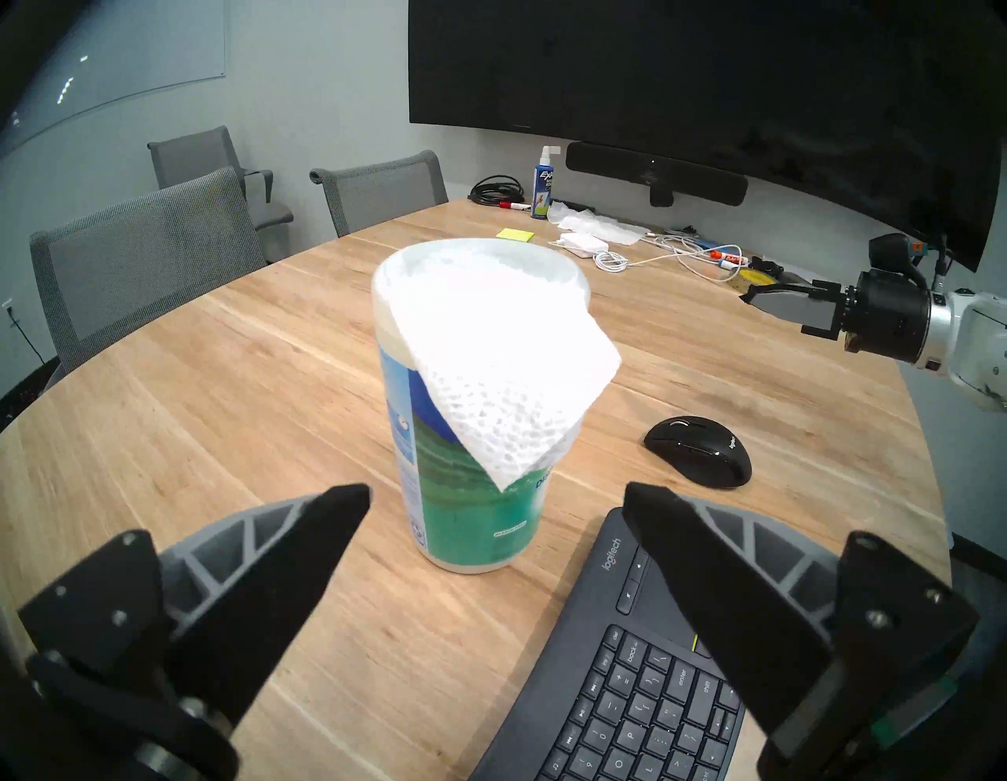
how long the black mouse in real life
(in inches) Round it.
Answer: The estimate for the length of the black mouse is 4 inches.
Which has the larger depth value, the white disinfecting wipe at 512,356 or the black mouse?
Answer: As for the white disinfecting wipe at 512,356 and the black mouse, the farther away is the black mouse.
